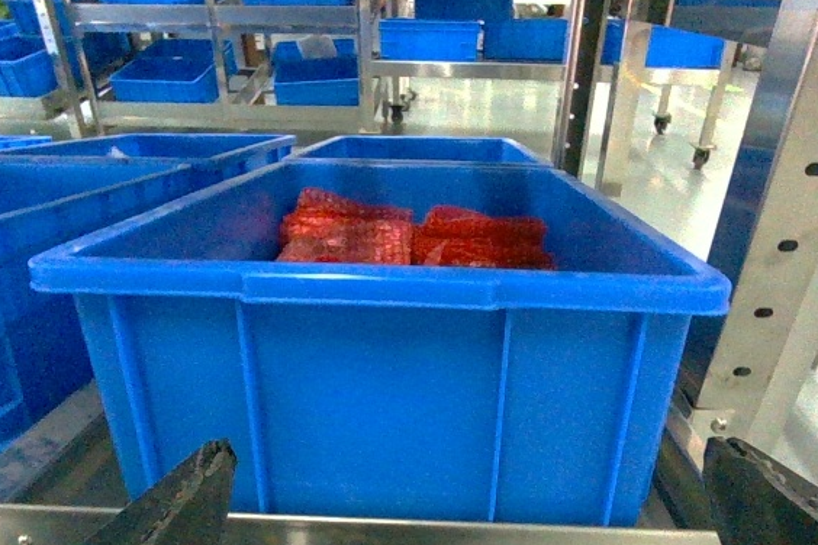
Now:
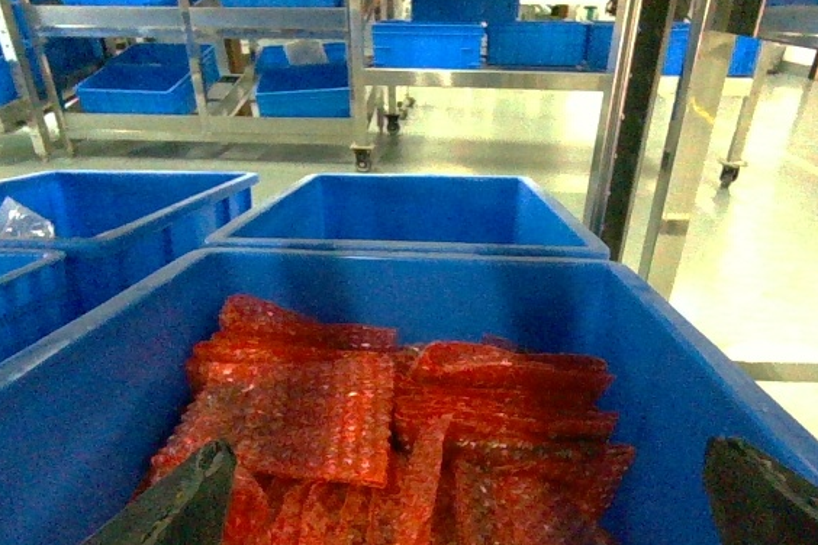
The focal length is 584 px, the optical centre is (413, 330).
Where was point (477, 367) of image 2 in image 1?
[463, 220]
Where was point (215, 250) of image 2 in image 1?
[290, 162]
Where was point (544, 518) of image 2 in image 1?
hidden
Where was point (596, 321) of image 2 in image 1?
[542, 206]
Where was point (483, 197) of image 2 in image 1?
[474, 154]
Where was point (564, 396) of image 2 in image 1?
[517, 241]
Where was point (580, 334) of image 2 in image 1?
[533, 218]
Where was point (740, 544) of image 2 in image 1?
on the gripper
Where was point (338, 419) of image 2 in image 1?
[379, 244]
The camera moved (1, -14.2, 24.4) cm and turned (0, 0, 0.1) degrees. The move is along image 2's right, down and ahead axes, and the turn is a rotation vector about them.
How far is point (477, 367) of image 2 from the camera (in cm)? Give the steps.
Same point in image 1: (463, 220)
Lens distortion: small
Without the rotation = (463, 220) rotated by (0, 0, -0.1) degrees = (463, 220)
Shift in y = 220 - 367 = -147 px
Pixels from centre = 220 - 330 = -110 px
Depth = (focal length * move down - pixels from centre * move ahead) / shift = (584 * (-14.2) - (-110) * 24.4) / (-147) = (-8292.8 - (-2684)) / (-147) = -5608.8 / (-147) = 38.2 cm
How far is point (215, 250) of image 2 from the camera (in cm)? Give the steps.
Same point in image 1: (290, 162)
Lens distortion: small
Without the rotation = (290, 162) rotated by (0, 0, -0.1) degrees = (290, 162)
Shift in y = 162 - 250 = -88 px
Pixels from centre = 162 - 330 = -168 px
Depth = (focal length * move down - pixels from centre * move ahead) / shift = (584 * (-14.2) - (-168) * 24.4) / (-88) = (-8292.8 - (-4099.2)) / (-88) = -4193.6 / (-88) = 47.7 cm
